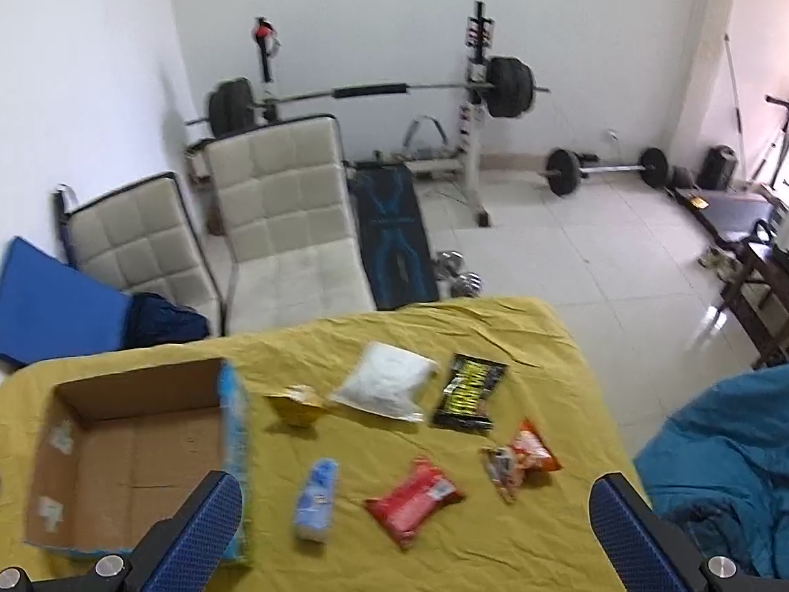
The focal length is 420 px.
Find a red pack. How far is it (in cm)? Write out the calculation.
Position in the image: (413, 498)
Edges: (382, 527), (443, 474)
Span in the image = √((443 − 382)² + (527 − 474)²) = 81 px
True span ≈ 10.0 cm
Distance = focal length × true span ÷ span in the image = 420 × 10.0 ÷ 81 = 51.9 cm
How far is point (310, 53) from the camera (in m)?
1.66
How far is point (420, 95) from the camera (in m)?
1.91
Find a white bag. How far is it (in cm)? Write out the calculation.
Position in the image: (387, 386)
Edges: (375, 414), (394, 346)
Span in the image = √((394 − 375)² + (414 − 346)²) = 71 px
True span ≈ 10.3 cm
Distance = focal length × true span ÷ span in the image = 420 × 10.3 ÷ 71 = 60.9 cm
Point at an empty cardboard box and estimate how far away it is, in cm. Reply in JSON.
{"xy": [138, 465], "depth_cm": 52.4}
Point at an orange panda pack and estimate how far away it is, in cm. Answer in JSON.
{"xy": [520, 456], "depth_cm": 50.3}
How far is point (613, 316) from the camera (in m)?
1.69
